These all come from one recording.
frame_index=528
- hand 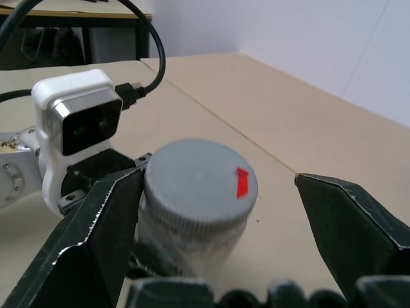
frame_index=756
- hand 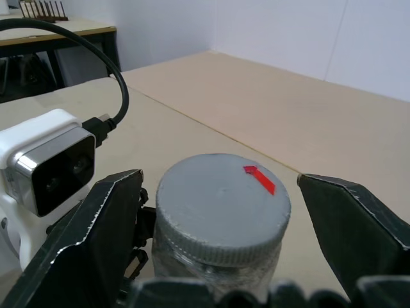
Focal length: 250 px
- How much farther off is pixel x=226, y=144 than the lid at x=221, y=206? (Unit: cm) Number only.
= 30.8
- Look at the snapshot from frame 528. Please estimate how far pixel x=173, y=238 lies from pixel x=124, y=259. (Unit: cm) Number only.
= 2.4
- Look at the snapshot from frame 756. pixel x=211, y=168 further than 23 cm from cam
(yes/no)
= No.
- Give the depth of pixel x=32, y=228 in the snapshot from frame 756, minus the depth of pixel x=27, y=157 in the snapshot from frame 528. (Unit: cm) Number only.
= -6.4
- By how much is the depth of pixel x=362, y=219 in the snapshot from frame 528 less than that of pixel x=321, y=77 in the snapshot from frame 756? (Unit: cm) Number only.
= 60.0
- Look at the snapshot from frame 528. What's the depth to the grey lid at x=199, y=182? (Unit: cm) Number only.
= 9.8
